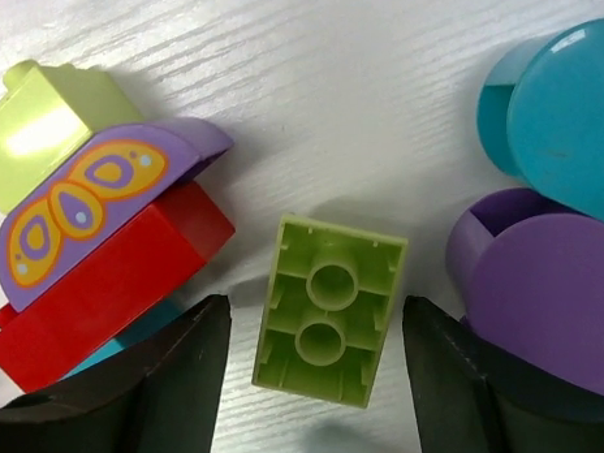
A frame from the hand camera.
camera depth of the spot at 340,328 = 12.8 centimetres
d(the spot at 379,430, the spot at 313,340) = 4.9 centimetres
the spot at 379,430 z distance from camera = 16.0 centimetres
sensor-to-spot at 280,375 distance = 13.5 centimetres
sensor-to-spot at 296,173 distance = 14.4 centimetres
